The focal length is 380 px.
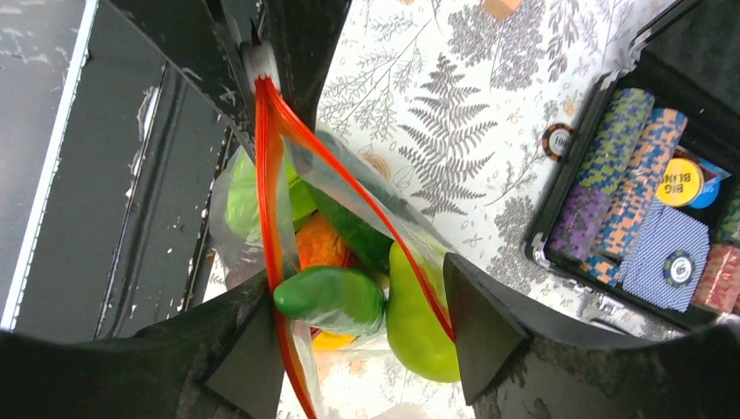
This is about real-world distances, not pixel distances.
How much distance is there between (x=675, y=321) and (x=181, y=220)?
1.615 ft

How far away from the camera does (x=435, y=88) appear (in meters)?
0.361

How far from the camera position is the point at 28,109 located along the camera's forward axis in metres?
0.295

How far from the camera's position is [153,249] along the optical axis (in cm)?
31.9

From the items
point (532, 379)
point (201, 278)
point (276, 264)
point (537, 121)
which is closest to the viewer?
point (532, 379)

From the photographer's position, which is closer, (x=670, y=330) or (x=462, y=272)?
(x=462, y=272)

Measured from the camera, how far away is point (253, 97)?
10.6 centimetres

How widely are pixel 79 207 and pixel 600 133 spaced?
0.468 metres

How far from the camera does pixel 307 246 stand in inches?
8.22

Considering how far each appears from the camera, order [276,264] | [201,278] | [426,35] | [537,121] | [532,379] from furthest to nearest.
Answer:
[537,121] > [426,35] > [201,278] > [276,264] > [532,379]

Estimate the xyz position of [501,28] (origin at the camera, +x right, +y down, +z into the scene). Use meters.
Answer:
(0.126, -0.183, 0.371)

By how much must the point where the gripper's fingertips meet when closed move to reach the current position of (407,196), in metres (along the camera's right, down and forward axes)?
(0.033, -0.035, 0.213)

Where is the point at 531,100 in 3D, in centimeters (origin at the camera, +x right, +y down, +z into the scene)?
(16.1, -11.5, 38.1)

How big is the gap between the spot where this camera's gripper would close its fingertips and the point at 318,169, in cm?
4.3

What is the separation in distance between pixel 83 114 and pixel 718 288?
0.623 m

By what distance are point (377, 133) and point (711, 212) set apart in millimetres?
383

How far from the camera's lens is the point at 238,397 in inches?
3.15

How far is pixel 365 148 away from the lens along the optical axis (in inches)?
13.83

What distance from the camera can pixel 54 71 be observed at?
0.974ft

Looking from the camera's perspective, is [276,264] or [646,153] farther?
[646,153]

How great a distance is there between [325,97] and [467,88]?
13.8 centimetres

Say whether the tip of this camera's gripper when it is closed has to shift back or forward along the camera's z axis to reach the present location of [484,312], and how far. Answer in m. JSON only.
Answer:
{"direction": "back", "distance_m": 0.058}

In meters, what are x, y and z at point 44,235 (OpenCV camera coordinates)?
(-0.266, 0.017, 0.302)

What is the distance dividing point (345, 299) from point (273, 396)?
43 mm

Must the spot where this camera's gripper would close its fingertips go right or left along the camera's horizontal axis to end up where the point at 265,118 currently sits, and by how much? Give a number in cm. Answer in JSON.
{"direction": "left", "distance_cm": 3.0}

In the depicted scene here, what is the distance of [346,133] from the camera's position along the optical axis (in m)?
0.347
